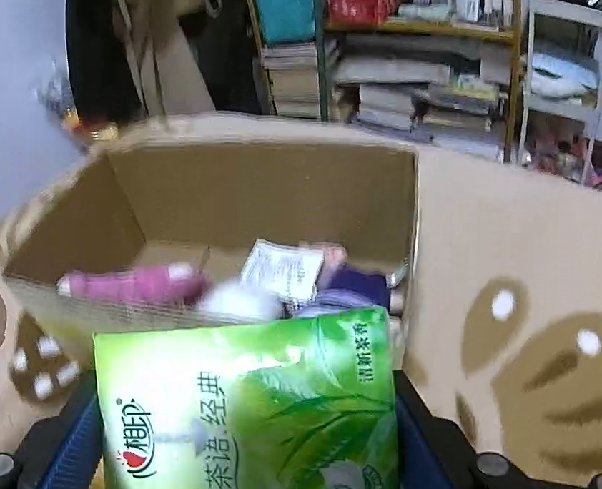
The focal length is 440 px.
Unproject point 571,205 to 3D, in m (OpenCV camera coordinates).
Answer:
(0.284, -0.042, 0.397)

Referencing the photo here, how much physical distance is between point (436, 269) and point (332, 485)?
0.281 meters

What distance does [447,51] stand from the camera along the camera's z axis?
1.007 metres

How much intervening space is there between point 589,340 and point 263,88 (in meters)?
1.105

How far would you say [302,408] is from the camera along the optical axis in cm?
9.3

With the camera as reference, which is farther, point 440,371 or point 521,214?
point 521,214

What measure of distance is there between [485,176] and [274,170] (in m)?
0.260

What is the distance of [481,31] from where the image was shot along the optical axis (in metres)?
0.876

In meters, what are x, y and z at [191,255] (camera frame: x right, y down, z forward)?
(-0.095, 0.009, 0.379)

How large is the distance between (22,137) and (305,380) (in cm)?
137.4

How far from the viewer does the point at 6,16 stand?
945 mm

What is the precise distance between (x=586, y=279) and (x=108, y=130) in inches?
48.26

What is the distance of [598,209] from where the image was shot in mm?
389

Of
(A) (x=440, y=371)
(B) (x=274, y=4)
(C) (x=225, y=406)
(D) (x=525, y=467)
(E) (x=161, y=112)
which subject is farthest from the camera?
(E) (x=161, y=112)

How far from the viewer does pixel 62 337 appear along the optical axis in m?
0.268

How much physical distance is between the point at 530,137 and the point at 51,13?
4.730 ft

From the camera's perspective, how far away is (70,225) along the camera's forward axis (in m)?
0.297

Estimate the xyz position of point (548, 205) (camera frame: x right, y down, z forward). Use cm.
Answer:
(25.3, -4.1, 40.0)

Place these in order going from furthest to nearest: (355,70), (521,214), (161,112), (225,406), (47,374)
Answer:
(161,112), (355,70), (521,214), (47,374), (225,406)

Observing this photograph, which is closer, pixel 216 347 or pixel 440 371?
pixel 216 347

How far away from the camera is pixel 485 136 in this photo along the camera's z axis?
1.056m

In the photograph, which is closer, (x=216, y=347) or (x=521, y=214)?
(x=216, y=347)

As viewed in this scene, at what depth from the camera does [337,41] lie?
108.1cm
